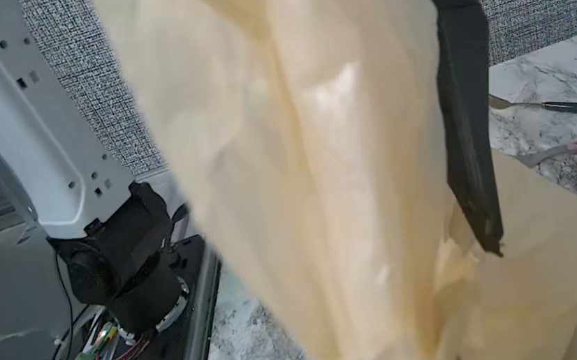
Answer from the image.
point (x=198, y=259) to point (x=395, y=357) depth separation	0.590m.
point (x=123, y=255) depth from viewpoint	0.512m.
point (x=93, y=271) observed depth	0.508m.
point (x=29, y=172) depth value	0.463m.
